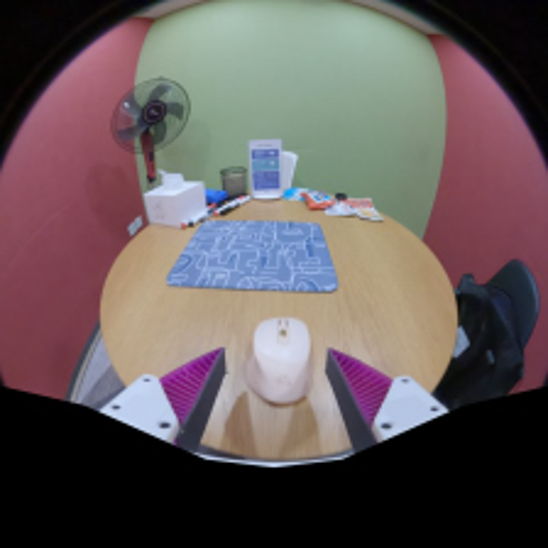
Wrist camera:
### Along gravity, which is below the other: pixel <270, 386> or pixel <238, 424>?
Pixel <238, 424>

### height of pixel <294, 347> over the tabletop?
Approximately 0.039 m

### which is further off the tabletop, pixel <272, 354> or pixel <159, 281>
Pixel <272, 354>

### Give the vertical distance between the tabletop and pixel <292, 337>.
Approximately 0.036 m

